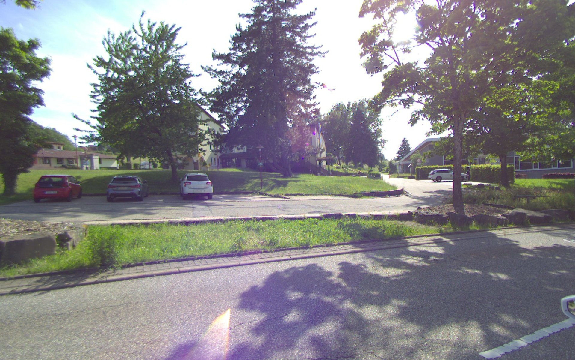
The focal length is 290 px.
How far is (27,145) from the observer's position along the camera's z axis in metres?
17.2

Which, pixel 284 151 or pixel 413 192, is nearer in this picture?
pixel 413 192

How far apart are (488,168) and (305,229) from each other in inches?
1349

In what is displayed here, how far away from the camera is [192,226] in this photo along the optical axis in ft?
25.0

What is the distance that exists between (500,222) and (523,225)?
67cm

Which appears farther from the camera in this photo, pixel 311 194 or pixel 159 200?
pixel 311 194

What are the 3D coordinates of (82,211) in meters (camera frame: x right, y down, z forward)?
(-8.48, 1.14, 12.06)

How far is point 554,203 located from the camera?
11.6 metres

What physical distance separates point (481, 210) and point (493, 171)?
27123 millimetres

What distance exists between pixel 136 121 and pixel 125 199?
25.6 ft

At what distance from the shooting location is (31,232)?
16.2 ft

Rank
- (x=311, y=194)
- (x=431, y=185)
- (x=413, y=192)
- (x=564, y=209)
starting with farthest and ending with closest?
(x=431, y=185)
(x=413, y=192)
(x=311, y=194)
(x=564, y=209)

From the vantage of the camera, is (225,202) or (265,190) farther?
(265,190)

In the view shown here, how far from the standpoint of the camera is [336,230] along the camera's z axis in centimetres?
718

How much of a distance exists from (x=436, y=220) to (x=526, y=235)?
2.34m

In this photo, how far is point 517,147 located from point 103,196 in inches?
1274

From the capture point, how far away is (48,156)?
69721 mm

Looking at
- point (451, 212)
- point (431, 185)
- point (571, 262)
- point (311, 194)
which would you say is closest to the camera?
point (571, 262)

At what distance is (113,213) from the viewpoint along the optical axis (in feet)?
38.1

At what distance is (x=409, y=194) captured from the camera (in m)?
21.0

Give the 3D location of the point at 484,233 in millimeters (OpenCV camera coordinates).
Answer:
(5439, 1375, 8246)

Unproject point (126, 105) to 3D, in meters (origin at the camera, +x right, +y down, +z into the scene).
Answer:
(-11.17, -5.04, 20.20)

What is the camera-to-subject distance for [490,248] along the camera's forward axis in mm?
6567
